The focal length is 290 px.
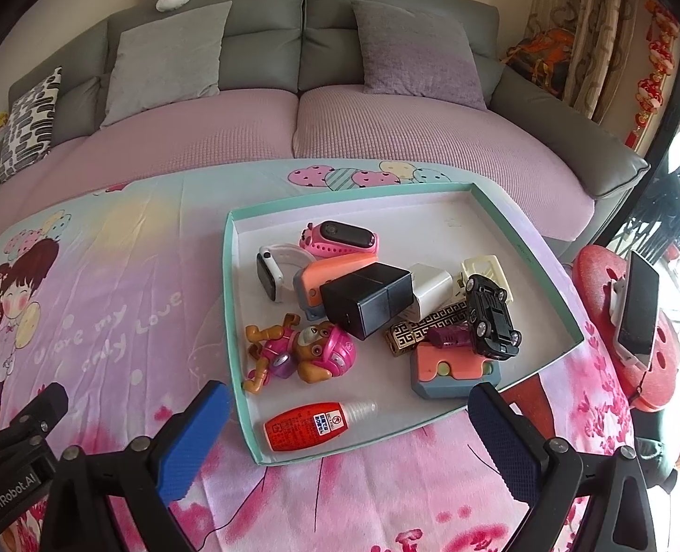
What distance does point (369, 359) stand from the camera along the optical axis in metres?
0.212

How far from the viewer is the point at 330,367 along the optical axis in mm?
179

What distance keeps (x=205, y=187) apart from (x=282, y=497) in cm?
36.0

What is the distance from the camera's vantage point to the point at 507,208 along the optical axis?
0.367 meters

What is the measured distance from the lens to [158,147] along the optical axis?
1.469ft

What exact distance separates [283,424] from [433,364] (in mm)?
111

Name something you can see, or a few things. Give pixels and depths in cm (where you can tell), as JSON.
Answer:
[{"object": "red stand", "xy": [599, 273]}, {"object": "tray", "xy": [237, 325], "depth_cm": 21.8}, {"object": "gold patterned case", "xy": [429, 322], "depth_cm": 21.5}]

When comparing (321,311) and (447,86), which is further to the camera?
(447,86)

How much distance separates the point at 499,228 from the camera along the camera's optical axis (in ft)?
0.976

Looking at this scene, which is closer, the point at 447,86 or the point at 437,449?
the point at 437,449

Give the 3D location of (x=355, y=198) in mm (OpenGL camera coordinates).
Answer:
(16, 84, -303)

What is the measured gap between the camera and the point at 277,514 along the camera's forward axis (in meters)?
0.137

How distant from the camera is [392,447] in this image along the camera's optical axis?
172mm

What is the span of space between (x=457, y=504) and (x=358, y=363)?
0.441 feet

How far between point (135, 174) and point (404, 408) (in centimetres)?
55.0

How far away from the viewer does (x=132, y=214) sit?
1.018 feet

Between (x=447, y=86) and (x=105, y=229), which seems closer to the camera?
(x=105, y=229)

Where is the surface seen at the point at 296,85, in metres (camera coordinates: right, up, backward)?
(-0.148, 0.644, -0.807)
